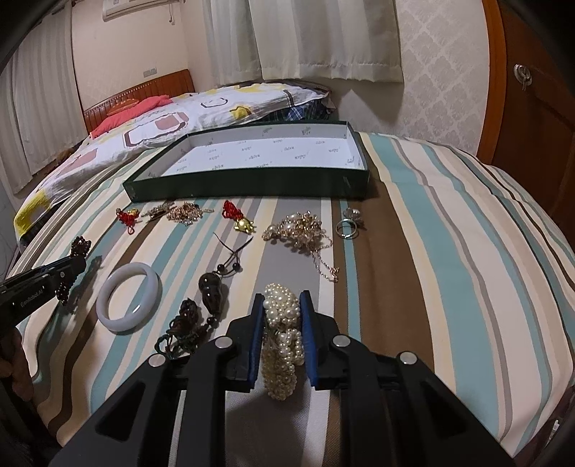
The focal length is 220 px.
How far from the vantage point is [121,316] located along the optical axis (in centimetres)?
13.9

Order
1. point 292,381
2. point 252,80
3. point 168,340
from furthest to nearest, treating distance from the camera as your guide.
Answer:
point 252,80, point 168,340, point 292,381

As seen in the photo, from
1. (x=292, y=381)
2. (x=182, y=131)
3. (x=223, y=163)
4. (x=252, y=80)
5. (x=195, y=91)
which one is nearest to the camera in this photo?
(x=292, y=381)

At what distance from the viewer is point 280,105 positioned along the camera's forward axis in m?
0.777

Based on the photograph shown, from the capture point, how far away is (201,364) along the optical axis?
0.064 metres

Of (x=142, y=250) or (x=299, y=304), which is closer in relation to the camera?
(x=299, y=304)

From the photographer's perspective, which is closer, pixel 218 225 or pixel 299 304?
pixel 299 304

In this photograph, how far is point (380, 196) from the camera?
0.218 m

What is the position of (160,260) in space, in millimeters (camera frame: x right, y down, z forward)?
(-110, 13, 181)

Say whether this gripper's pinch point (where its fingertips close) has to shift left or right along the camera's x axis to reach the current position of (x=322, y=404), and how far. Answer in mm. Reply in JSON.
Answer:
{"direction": "right", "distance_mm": 21}

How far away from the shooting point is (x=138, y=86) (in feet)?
5.300

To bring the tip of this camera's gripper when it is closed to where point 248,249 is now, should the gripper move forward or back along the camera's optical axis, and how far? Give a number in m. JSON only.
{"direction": "forward", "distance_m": 0.052}

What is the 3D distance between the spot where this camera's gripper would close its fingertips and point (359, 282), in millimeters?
58

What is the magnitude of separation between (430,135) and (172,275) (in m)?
0.903

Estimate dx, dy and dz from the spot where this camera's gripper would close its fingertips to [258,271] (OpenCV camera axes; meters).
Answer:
(-0.018, -0.018, 0.035)

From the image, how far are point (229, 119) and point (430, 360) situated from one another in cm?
85.9

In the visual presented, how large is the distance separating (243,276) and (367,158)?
0.253 metres

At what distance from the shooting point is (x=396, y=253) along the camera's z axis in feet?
0.531

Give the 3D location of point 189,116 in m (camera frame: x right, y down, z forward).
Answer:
(-0.348, -0.497, 0.687)

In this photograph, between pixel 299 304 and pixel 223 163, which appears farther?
pixel 223 163

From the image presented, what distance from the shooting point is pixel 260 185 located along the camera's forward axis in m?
0.227

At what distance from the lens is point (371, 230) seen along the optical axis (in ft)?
0.600

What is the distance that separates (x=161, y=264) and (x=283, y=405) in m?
0.152

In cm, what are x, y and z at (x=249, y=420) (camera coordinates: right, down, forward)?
(-1.6, 9.3, 8.9)

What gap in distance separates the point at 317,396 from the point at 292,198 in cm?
18.6

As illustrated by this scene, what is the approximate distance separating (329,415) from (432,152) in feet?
1.411

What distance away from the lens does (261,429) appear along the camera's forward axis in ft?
0.278
